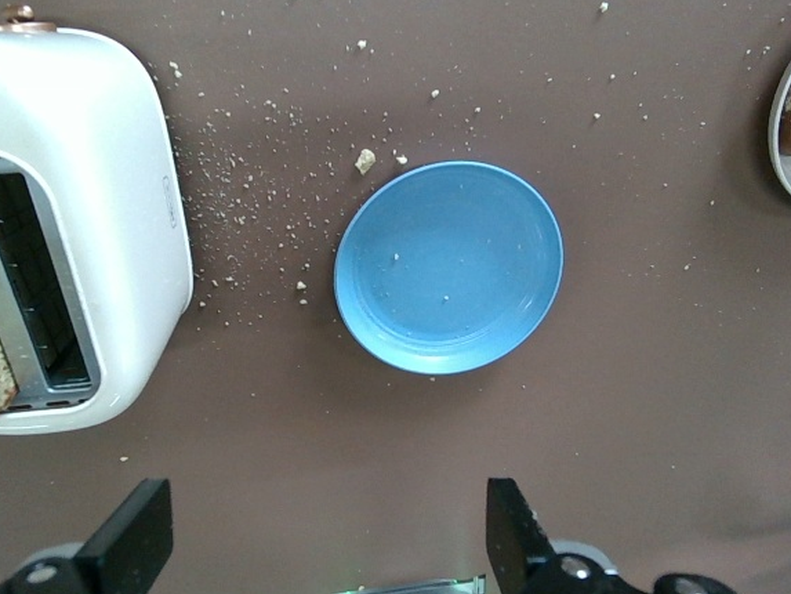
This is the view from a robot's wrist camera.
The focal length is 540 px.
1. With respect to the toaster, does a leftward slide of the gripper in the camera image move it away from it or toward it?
toward it
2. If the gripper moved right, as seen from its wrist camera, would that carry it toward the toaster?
no
